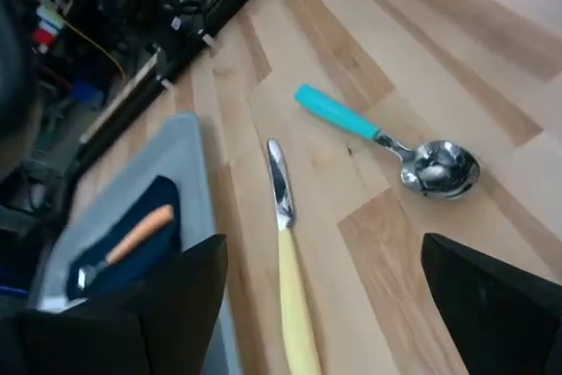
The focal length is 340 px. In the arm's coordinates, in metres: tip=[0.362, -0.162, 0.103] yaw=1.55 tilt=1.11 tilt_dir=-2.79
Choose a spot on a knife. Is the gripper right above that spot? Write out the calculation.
Knife: at (286, 250)
Where the gripper would land: (434, 324)
Gap right in the picture: about -0.092 m
Gap up in the picture: about 0.066 m
Picture right, in the arm's axes = (cos(yaw), sin(yaw)) = (cos(1.55), sin(1.55)) = (0.021, 1.000)
Picture up, in the arm's axes = (-sin(yaw), cos(yaw)) = (-1.000, 0.021)
Move = gap right * picture right + gap up * picture up = -0.092 * (0.021, 1.000) + 0.066 * (-1.000, 0.021) = (-0.068, -0.091) m
New position = tip + move = (0.362, -0.162) + (-0.068, -0.091) = (0.294, -0.253) m
Distance to move = sqrt((-0.068)^2 + (-0.091)^2) = 0.114 m
Lined up (within 0.02 m)? 0.114 >= 0.02, so no
